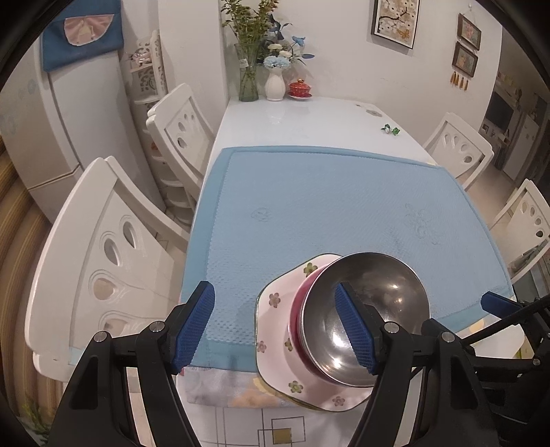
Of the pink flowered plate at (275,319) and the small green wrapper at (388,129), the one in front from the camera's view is the pink flowered plate.
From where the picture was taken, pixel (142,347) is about 6.0 centimeters away.
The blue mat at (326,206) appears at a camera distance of 39.6 centimeters.
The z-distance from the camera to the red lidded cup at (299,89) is 79.8 centimeters.
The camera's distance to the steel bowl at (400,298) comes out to 16.1 centimeters.
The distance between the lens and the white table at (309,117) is 70.8 centimeters.
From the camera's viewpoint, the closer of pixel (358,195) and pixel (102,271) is pixel (102,271).
